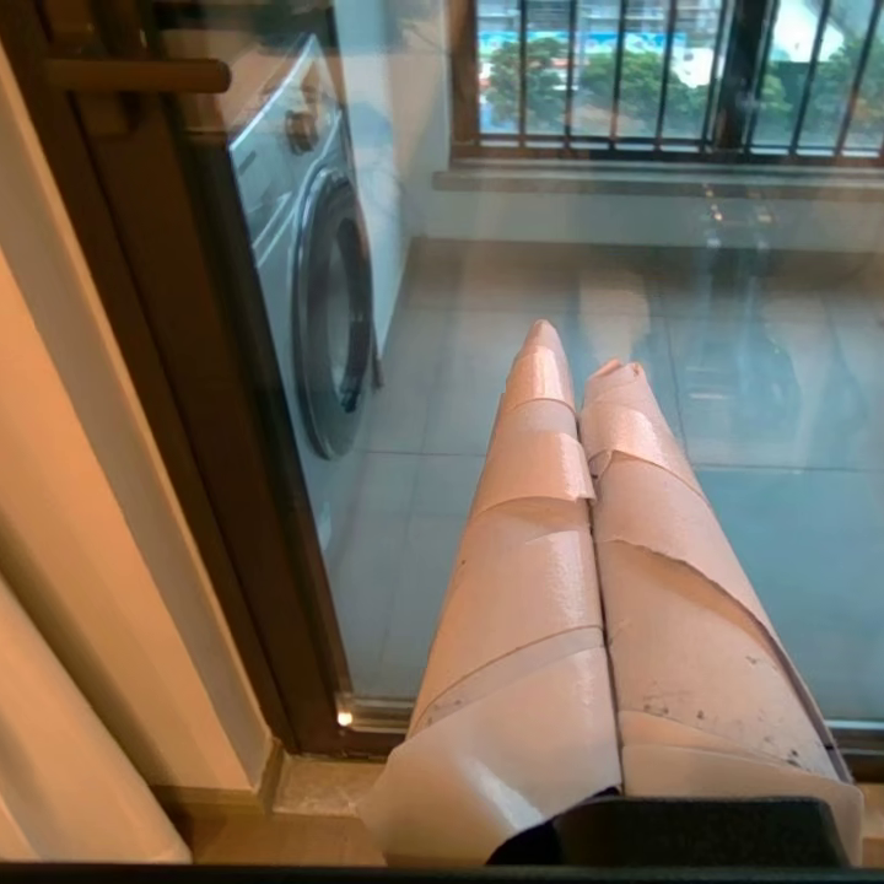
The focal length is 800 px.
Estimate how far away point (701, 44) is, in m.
0.560
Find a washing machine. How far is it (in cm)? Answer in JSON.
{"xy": [290, 149], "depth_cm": 65.1}
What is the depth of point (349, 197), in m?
0.673
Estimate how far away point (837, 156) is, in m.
0.599
